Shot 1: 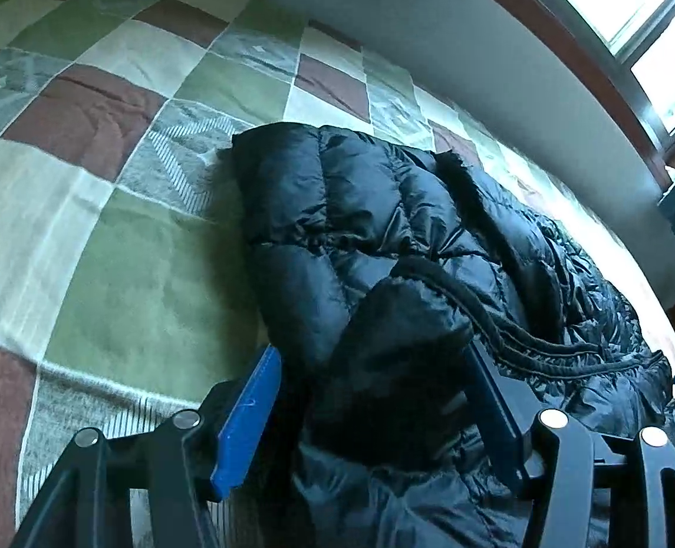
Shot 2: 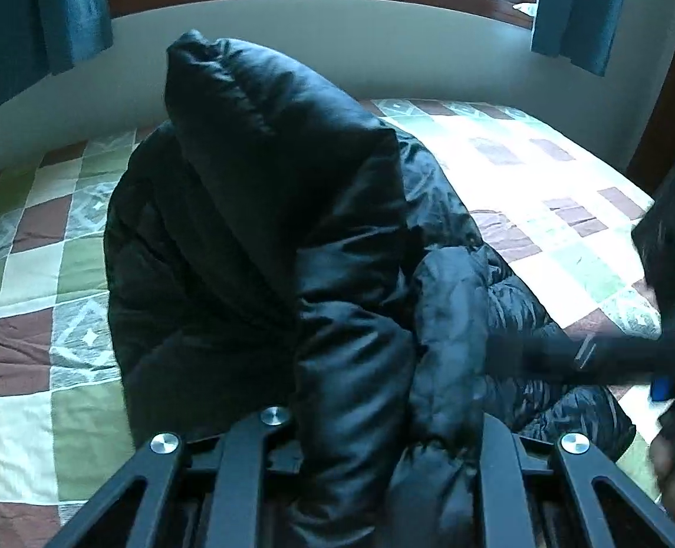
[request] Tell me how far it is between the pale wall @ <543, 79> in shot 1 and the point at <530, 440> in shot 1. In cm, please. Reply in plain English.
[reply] Roughly 82.8cm.
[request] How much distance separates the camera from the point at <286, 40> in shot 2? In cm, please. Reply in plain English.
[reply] Close to 60.9cm.
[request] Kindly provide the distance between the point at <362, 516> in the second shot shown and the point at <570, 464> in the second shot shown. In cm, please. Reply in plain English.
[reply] Approximately 4.8cm.
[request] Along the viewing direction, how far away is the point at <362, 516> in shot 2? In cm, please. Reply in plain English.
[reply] 6.8cm, roughly.
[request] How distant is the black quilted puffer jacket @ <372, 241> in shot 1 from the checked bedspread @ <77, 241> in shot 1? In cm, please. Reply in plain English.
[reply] Approximately 15.9cm.
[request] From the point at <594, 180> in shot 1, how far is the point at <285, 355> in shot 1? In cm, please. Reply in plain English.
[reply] I get 108.6cm.
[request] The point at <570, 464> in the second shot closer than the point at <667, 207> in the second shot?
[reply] yep
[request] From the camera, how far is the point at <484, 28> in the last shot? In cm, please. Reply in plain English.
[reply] 74.8cm, roughly.
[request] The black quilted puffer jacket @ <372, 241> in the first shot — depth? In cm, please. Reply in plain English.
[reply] It's about 20.4cm away.
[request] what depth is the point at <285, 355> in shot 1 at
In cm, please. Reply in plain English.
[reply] I'd say 14.8cm.
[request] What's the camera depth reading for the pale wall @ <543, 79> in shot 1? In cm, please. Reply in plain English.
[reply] About 62.2cm from the camera.
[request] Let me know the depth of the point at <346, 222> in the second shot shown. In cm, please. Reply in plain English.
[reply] The camera is 9.6cm from the point at <346, 222> in the second shot shown.
